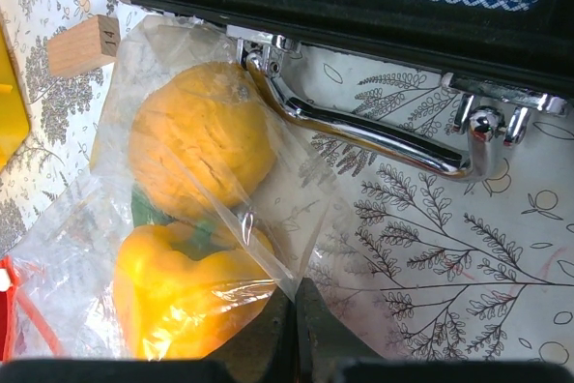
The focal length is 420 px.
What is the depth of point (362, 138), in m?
0.172
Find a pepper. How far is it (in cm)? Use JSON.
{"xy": [188, 300], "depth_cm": 14.9}
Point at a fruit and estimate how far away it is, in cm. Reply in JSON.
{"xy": [200, 139], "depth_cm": 17.1}
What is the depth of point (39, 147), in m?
0.372
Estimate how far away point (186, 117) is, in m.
0.172
